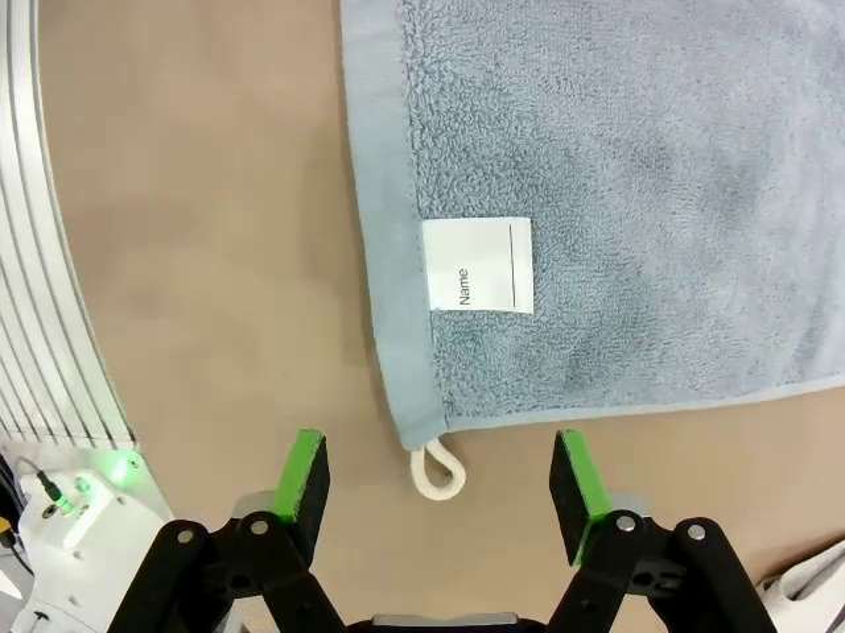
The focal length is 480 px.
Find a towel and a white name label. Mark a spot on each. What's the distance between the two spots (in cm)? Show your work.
Towel: pixel (634, 173), depth ~ 13.6 cm
White name label: pixel (478, 264), depth ~ 15.1 cm
Offset across the image ~ 5.7 cm
Depth offset = 15.1 - 13.6 = 1.5 cm
Total distance = sqrt(offset across the image**2 + depth offset**2) = sqrt(5.7**2 + 1.5**2) = 5.9 cm
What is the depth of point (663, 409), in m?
0.176
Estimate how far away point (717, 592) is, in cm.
7.0
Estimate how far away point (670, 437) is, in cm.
18.3
